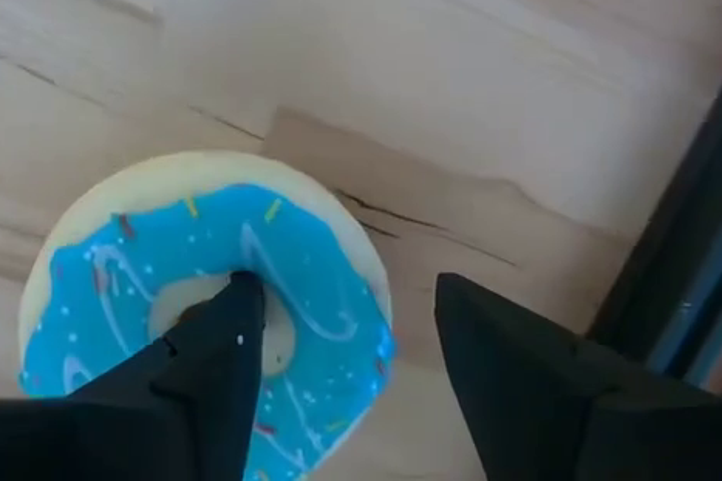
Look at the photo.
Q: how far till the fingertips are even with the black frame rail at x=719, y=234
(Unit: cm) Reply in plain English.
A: Looking down the gripper's axis, the fingertips are behind the black frame rail at x=719, y=234 by 1.8 centimeters.
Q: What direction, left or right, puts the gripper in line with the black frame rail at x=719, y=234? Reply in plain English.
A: To line up with the black frame rail at x=719, y=234, the gripper must shift right.
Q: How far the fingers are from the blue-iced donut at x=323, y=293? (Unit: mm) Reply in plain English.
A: The straight-line distance between the gripper tips and the blue-iced donut at x=323, y=293 is 10 millimeters.
